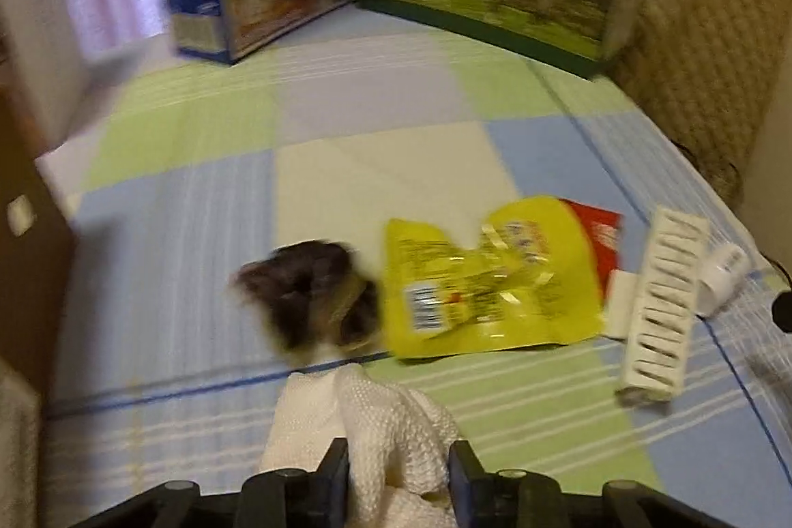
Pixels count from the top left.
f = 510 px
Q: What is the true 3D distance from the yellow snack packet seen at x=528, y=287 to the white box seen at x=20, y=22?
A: approx 409 millimeters
